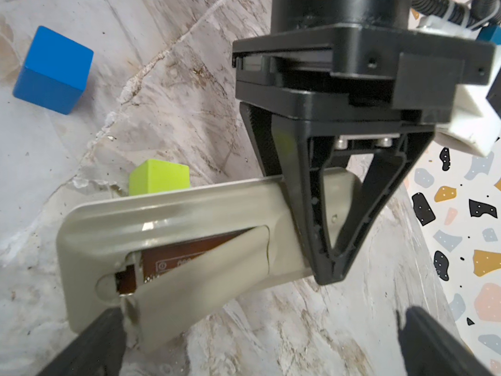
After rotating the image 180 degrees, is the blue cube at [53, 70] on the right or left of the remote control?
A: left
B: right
B
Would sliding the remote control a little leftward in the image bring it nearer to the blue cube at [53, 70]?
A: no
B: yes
B
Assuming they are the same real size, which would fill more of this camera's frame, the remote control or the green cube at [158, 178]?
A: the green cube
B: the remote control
B
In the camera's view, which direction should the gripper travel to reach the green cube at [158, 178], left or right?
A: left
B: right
A
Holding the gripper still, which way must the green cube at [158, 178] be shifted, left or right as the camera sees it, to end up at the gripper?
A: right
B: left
A
